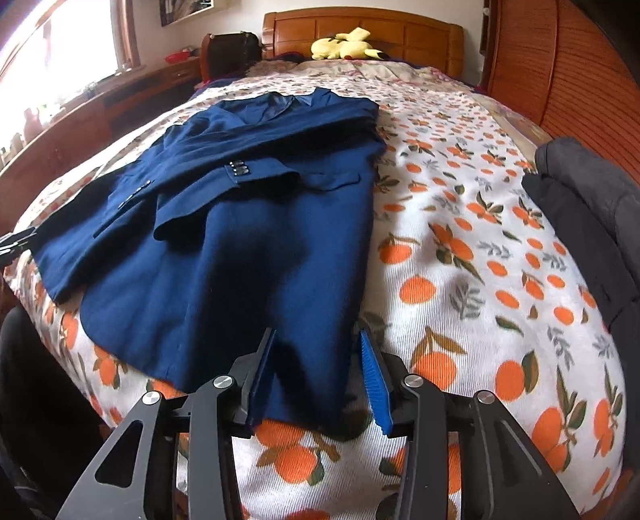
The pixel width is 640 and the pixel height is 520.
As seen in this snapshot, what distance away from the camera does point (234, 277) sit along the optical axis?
138mm

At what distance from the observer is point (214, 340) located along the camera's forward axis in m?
0.119

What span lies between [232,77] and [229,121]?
1.104 meters

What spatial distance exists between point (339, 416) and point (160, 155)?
418mm

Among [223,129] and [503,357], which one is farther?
[223,129]

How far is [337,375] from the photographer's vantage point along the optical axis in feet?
0.343

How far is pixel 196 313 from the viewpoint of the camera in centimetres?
12.2

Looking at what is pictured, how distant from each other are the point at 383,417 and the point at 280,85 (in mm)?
1047

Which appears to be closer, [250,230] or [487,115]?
[250,230]

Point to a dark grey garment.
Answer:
(593, 208)

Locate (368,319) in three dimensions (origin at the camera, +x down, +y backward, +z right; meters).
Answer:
(0.031, -0.127, 0.026)

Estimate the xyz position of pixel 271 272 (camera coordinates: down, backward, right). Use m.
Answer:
(0.007, -0.146, -0.029)

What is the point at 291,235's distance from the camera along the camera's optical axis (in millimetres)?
165

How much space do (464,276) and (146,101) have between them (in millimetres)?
1823

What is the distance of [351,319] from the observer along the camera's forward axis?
0.122 m

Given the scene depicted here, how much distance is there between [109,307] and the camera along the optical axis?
136 millimetres

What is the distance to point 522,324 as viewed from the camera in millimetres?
112

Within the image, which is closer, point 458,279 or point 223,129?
point 458,279

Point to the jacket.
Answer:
(239, 220)
